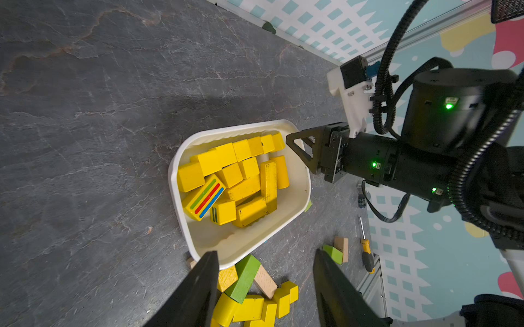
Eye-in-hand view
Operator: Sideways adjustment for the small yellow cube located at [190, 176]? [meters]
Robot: Left: 0.10 meters.
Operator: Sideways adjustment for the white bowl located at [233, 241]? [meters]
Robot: Left: 0.05 meters.
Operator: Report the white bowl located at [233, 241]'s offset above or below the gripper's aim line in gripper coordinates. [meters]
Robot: Down: 0.14 meters.
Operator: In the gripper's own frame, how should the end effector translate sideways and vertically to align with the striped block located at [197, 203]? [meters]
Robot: Left: 0.09 meters, then down: 0.07 meters.
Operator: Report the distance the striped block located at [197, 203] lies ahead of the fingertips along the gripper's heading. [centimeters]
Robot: 13 centimeters.
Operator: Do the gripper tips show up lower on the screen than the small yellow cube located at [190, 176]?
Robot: Yep.
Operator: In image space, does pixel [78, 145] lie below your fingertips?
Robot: Nope.
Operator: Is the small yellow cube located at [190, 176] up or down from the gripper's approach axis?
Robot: Down.
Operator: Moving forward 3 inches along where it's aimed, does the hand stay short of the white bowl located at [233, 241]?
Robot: Yep.
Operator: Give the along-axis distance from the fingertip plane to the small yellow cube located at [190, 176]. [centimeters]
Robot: 14 centimeters.
